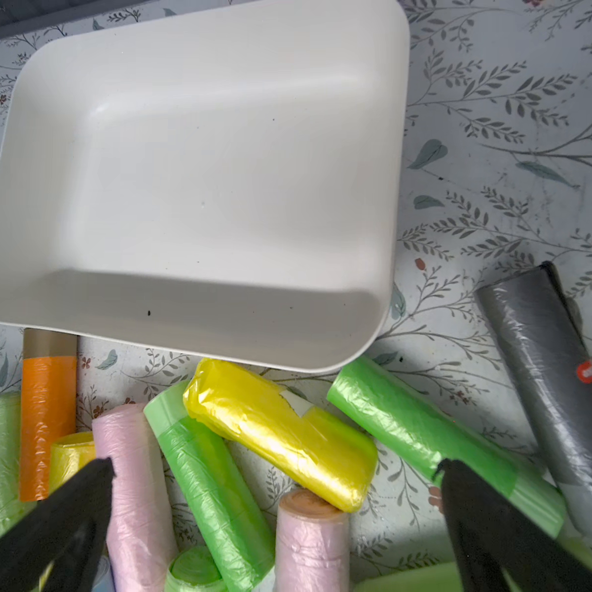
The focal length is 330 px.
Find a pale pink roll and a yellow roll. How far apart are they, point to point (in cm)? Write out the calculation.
Pale pink roll: pixel (312, 553), depth ~ 21.9 cm
Yellow roll: pixel (256, 414), depth ~ 24.2 cm
Offset in the image plane ~ 8.7 cm
Depth offset = 24.2 - 21.9 = 2.3 cm
Distance = sqrt(offset in the image plane**2 + depth offset**2) = sqrt(8.7**2 + 2.3**2) = 9.0 cm
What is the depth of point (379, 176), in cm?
28.5
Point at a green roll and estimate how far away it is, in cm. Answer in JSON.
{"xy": [371, 395], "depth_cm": 22.8}
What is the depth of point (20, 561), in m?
0.06
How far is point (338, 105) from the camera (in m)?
0.30
